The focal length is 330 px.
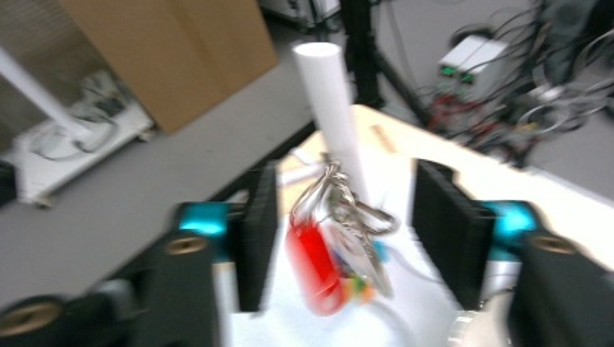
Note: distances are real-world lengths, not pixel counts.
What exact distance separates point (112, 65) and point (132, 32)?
160 millimetres

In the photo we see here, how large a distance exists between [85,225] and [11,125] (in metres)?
0.891

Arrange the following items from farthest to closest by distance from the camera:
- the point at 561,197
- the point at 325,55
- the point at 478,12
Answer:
the point at 478,12, the point at 561,197, the point at 325,55

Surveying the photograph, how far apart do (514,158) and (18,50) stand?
2.231m

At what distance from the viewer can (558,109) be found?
3.849ft

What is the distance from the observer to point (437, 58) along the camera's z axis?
1570 millimetres

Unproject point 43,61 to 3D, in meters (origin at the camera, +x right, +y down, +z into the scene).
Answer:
(-1.339, -0.570, 1.685)

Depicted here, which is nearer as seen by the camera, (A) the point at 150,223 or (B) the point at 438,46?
(A) the point at 150,223

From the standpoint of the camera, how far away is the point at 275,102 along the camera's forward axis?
1.623 metres

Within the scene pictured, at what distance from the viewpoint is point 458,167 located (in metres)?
0.409

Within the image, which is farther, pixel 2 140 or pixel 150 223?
pixel 2 140

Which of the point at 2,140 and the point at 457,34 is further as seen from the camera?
the point at 2,140

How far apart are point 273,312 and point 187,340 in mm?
316

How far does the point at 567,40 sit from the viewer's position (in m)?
1.130

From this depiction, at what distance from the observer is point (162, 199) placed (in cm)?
139.5

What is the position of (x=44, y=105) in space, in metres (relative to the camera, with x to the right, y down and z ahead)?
(-1.207, -0.315, 1.527)

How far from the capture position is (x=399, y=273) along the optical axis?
0.315 metres

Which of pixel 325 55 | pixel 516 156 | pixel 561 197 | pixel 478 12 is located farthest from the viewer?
pixel 478 12

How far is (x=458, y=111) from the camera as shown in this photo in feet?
4.240

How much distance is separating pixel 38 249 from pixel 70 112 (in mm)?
674

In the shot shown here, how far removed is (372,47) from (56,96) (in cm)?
170.7

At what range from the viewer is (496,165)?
39.5cm

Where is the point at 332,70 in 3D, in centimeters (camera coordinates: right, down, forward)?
(1.1, -4.5, 14.5)
